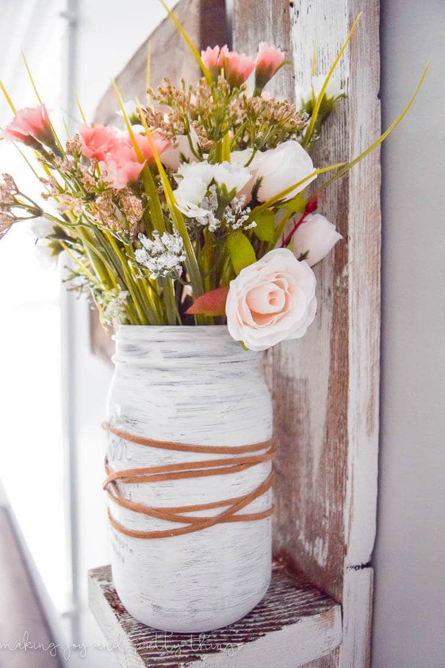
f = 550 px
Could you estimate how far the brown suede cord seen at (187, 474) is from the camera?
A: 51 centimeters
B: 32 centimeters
B

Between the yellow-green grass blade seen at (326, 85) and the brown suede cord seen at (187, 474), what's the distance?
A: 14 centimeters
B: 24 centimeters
B

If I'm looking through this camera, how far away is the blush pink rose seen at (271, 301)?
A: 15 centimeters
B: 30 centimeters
B

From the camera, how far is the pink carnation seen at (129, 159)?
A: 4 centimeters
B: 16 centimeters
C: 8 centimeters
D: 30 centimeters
D

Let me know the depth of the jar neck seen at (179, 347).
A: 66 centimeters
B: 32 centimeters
B

